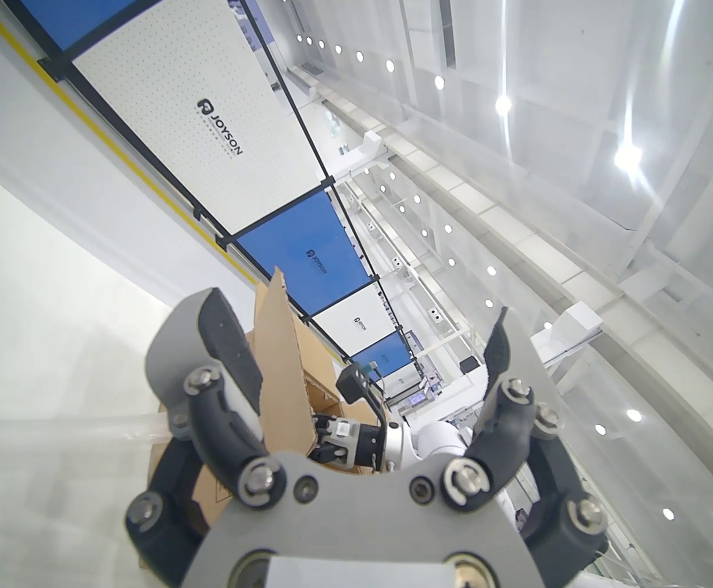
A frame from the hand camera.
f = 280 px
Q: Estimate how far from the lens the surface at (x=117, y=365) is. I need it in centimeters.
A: 36.1
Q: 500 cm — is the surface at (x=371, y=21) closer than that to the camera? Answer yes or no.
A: no
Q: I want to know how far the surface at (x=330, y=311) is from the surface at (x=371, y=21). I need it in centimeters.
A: 685.4
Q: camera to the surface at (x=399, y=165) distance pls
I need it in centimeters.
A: 794.7
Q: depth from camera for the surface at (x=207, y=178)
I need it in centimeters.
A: 214.7
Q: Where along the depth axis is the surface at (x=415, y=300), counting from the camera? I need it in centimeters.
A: 761.3
